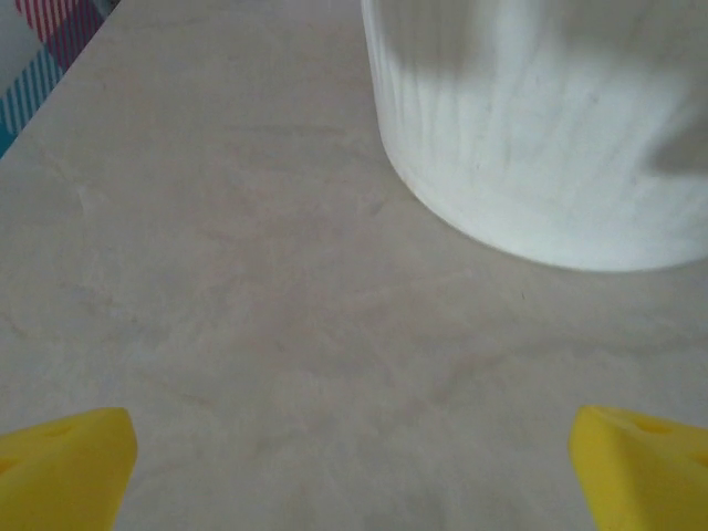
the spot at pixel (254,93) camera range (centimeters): 29.3
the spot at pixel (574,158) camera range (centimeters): 14.5
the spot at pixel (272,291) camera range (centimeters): 21.2
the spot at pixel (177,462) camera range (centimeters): 17.6
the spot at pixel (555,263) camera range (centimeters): 20.0
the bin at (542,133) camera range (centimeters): 14.3
